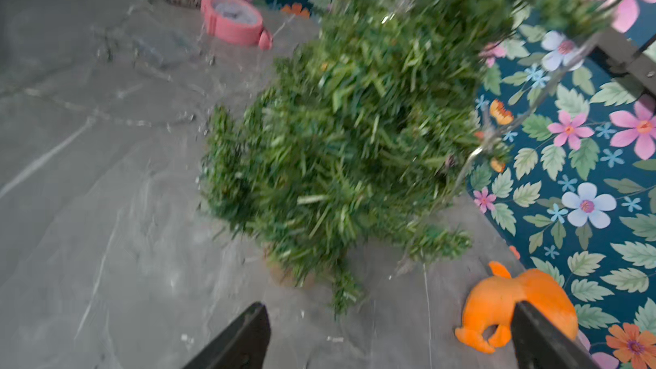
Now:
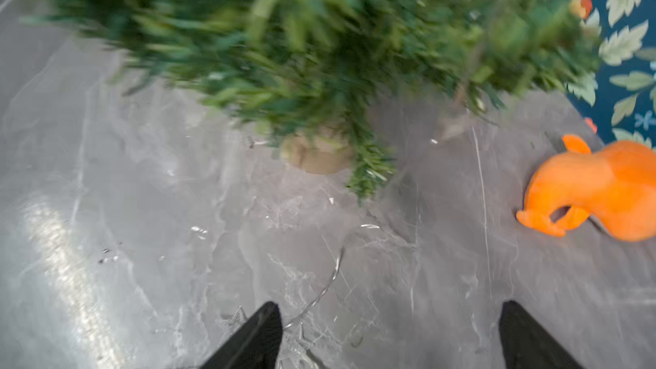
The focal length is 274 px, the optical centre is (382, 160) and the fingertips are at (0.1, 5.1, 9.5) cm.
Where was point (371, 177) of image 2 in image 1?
[345, 298]
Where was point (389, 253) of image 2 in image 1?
[348, 366]
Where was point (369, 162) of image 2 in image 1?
[345, 287]
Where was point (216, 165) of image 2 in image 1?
[211, 279]
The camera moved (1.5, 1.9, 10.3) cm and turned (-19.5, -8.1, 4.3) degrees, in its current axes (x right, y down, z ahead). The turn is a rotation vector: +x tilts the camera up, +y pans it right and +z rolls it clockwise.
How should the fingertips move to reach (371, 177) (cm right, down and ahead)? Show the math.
Match in image 1: (345, 298)
Lens distortion: small, but non-square pixels can throw off triangulation
Depth by eye: about 17.3 cm
Right of the camera = (x - centre x) * depth / focal length = (371 - 382) * 17.3 / 274 = -0.7 cm
Down from the camera = (y - centre y) * depth / focal length = (177 - 160) * 17.3 / 274 = 1.1 cm
From the fingertips = (right, down, depth) - fingertips = (-0.7, 1.1, 17.3) - (0.1, 5.1, 9.5) = (-0.8, -4.0, 7.8) cm
Is that point where the fingertips would close? no
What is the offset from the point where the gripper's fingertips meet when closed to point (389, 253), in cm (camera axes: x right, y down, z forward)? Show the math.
Match in image 1: (348, 366)
Lens distortion: small, but non-square pixels can throw off triangulation
Depth by eye: about 28.0 cm
Right of the camera: about 0.7 cm
Down from the camera: about 8.8 cm
From the fingertips = (right, down, depth) - fingertips = (0.7, 8.8, 28.0) - (0.1, 5.1, 9.5) = (0.6, 3.7, 18.5) cm
Is that point where the fingertips would close? no
